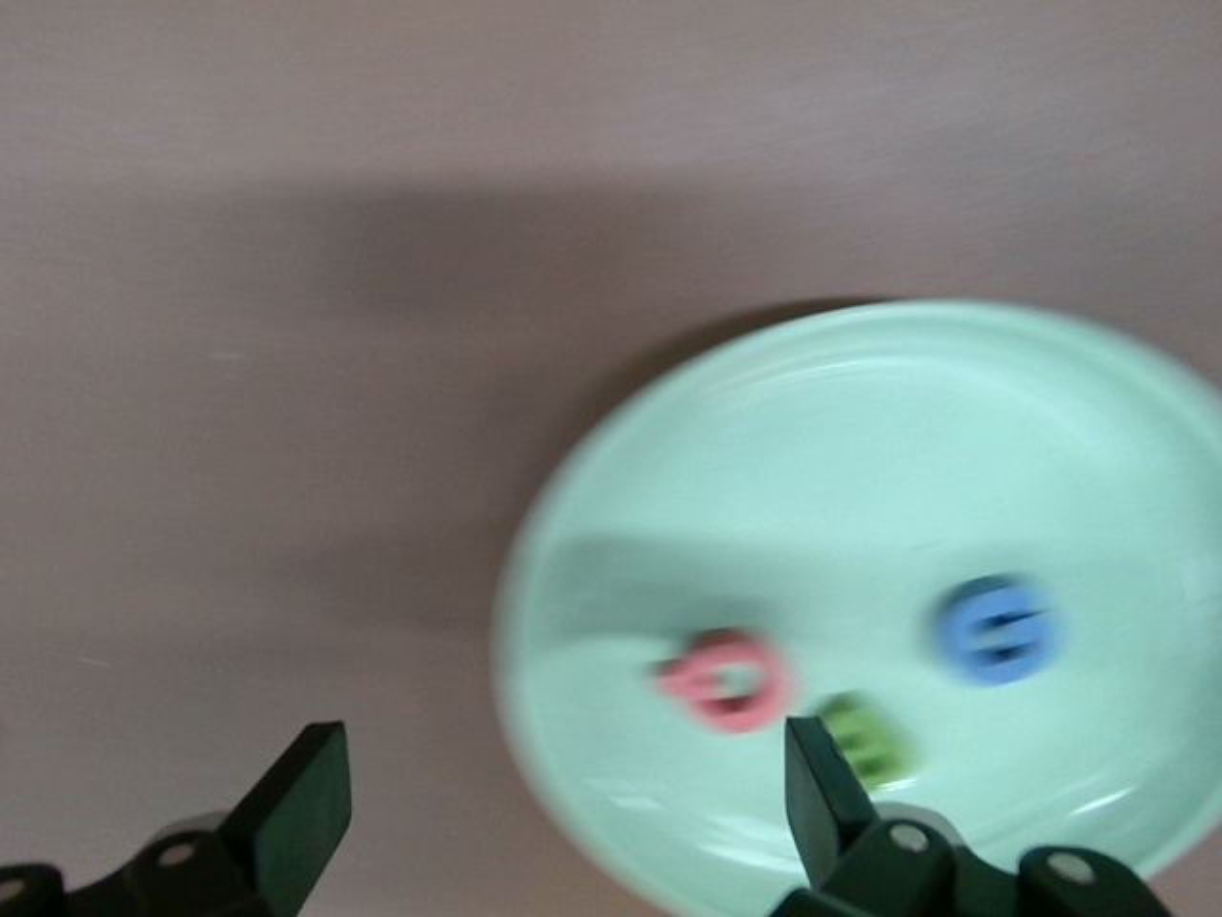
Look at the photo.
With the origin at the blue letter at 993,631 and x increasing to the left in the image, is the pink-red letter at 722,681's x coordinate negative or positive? Positive
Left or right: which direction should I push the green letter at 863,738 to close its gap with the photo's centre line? Left
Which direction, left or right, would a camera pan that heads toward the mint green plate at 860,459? Right
